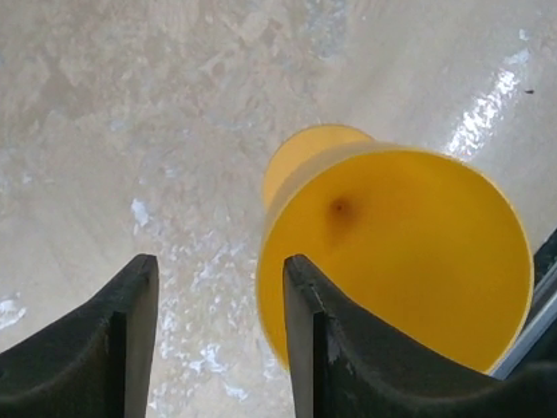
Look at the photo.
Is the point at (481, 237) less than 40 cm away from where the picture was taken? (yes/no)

yes

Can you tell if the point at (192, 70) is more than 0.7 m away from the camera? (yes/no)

no

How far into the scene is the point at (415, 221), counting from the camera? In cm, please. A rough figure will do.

23 cm

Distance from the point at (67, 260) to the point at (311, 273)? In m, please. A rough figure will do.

0.25 m

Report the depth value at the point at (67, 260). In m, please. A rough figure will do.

0.34 m

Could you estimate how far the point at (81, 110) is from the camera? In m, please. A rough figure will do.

0.32 m

